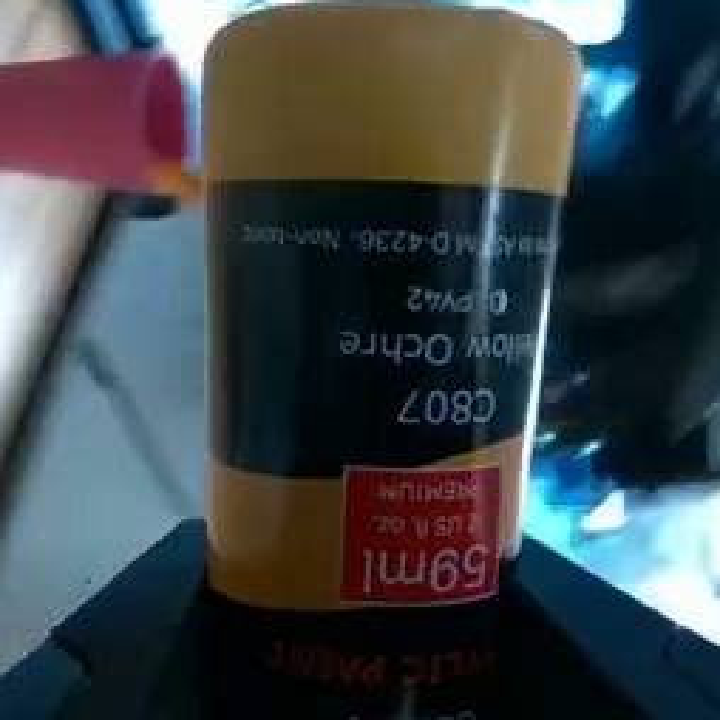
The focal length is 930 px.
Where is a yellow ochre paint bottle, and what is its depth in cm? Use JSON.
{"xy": [364, 389], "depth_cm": 7.7}
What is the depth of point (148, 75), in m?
0.48
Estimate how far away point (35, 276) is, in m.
0.64
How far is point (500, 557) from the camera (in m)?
0.09
